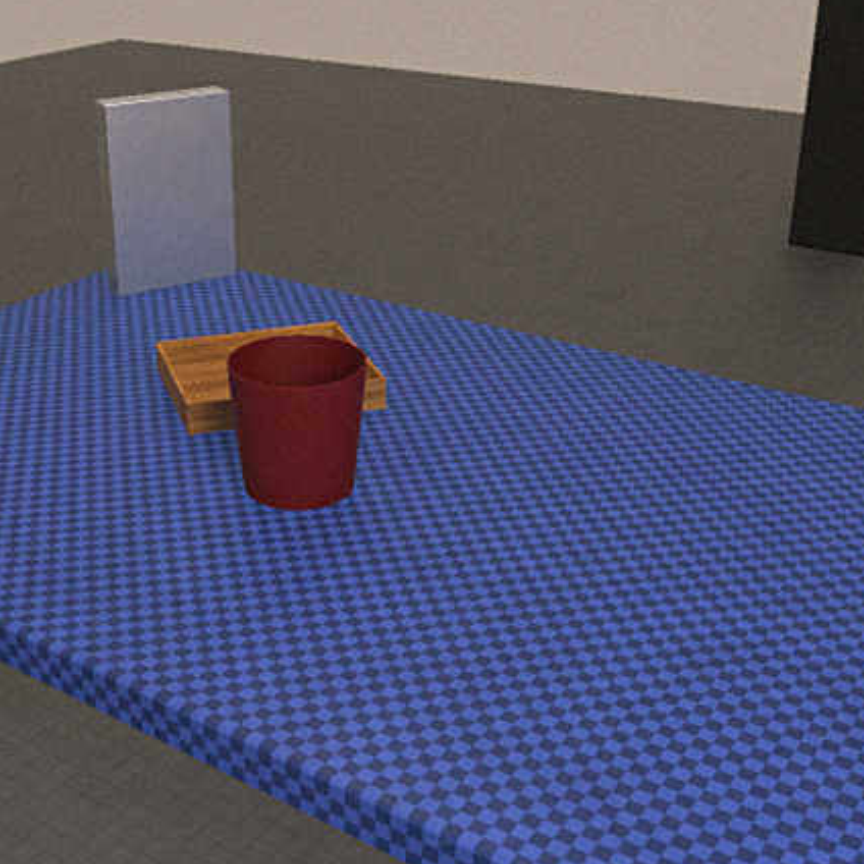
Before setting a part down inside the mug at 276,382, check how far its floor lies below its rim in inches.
About 3.6 inches.
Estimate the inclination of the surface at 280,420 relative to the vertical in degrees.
About 5 deg.
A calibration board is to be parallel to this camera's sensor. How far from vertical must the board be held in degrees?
About 26 deg.
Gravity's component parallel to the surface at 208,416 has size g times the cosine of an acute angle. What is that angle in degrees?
About 0 deg.
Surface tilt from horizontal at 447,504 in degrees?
About 0 deg.
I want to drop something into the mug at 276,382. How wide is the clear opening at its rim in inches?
About 3.7 inches.
